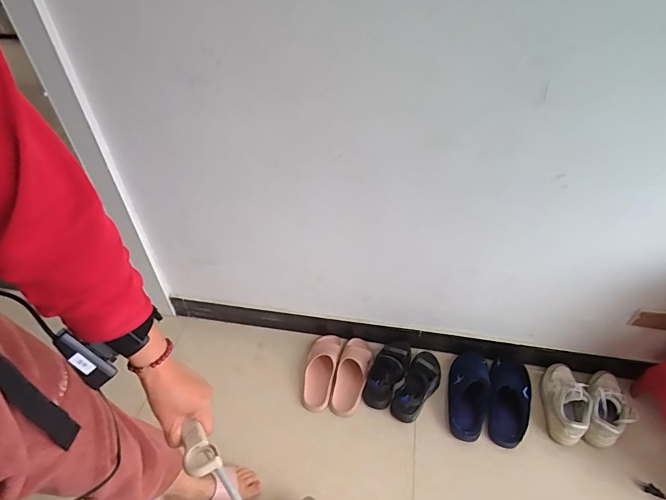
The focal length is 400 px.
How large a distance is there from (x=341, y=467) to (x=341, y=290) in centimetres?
48.9

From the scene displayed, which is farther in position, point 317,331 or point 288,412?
point 317,331

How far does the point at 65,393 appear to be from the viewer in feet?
1.77

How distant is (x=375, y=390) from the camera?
120.3 cm

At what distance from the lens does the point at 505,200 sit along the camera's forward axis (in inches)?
34.60

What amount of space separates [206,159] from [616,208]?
92.7cm

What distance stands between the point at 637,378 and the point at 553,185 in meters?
0.81

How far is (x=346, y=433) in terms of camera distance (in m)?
1.17

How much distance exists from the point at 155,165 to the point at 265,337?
26.02 inches

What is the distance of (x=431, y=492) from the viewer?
1054mm

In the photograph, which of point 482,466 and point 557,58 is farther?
point 482,466

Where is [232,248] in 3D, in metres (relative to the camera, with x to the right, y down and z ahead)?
(-0.303, -0.005, 1.211)

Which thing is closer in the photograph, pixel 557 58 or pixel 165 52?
pixel 557 58

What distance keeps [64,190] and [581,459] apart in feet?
4.44

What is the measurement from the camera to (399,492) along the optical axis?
3.457 ft

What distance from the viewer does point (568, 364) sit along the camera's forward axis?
4.182 ft

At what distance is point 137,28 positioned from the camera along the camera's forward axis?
0.81 m

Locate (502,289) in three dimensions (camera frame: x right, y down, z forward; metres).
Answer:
(0.462, 0.108, 1.100)

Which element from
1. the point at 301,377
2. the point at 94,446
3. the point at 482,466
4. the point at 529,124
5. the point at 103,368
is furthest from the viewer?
the point at 301,377

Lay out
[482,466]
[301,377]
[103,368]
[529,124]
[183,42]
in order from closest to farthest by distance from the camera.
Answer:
1. [103,368]
2. [529,124]
3. [183,42]
4. [482,466]
5. [301,377]

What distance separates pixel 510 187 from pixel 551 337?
61.3 cm

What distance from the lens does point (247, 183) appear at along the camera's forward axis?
104.9cm

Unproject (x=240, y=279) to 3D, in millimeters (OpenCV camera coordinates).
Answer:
(-294, 94, 1289)
